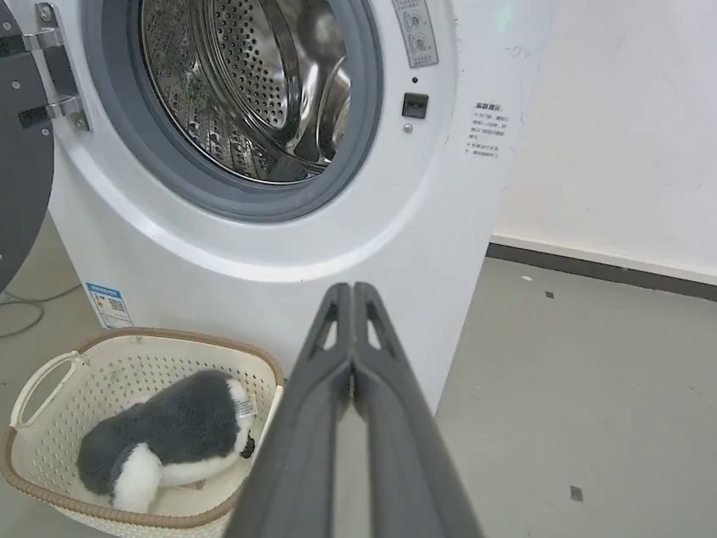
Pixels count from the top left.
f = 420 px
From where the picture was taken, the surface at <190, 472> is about five hundred five millimetres away.
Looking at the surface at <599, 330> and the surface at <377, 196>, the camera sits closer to the surface at <377, 196>.
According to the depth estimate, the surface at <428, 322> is five hundred twenty-six millimetres from the camera.
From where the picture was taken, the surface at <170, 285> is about six hundred seventeen millimetres away.
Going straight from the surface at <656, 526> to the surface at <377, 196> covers five hundred ninety-one millimetres.
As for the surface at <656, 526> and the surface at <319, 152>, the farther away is the surface at <319, 152>.
